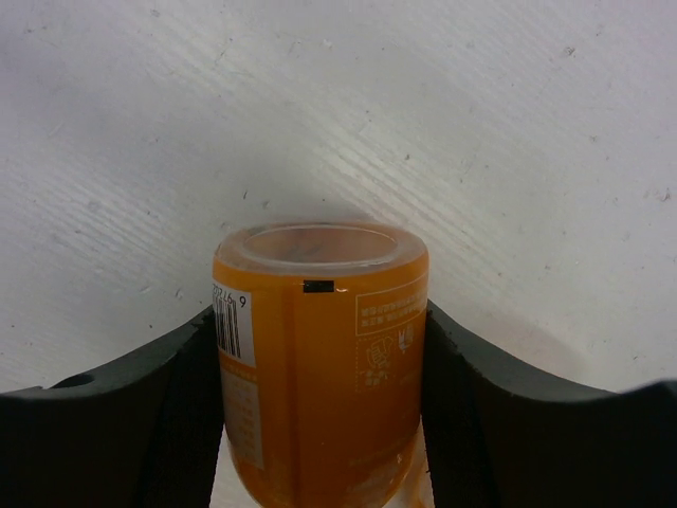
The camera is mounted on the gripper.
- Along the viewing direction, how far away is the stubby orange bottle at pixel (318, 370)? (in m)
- 0.096 m
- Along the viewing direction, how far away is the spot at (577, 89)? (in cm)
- 15.5 cm
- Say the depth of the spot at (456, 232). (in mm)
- 160 mm
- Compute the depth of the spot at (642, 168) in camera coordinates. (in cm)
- 16.5 cm
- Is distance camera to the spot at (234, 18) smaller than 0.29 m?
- Yes
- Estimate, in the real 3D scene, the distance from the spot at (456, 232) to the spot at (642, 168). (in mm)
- 82 mm
